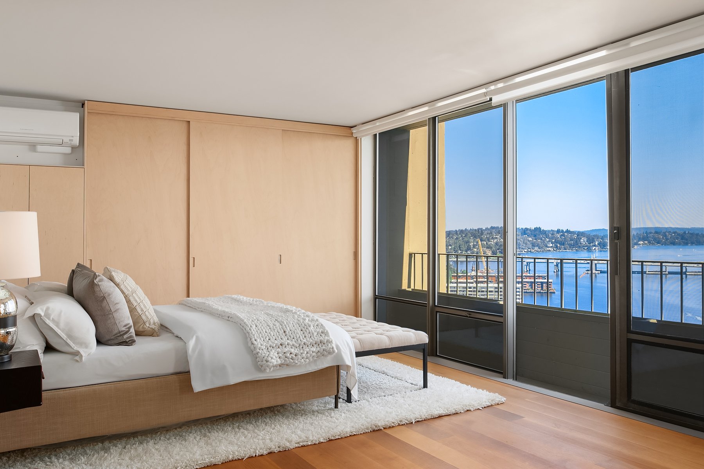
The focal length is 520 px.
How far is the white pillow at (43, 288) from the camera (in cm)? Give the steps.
Opposite edges: (24, 286), (67, 289)
True size ≈ 27.8 cm
Size in the image = sqrt((67 - 24)^2 + (289 - 286)^2) = 43 px
Depth = focal length * true size / size in the image = 520 * 27.8 / 43 = 336.2 cm
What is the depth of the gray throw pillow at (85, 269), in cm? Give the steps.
Opposite edges: (90, 268), (66, 294)
True size ≈ 22.1 cm
Size in the image = sqrt((90 - 66)^2 + (294 - 268)^2) = 35 px
Depth = focal length * true size / size in the image = 520 * 22.1 / 35 = 328.3 cm
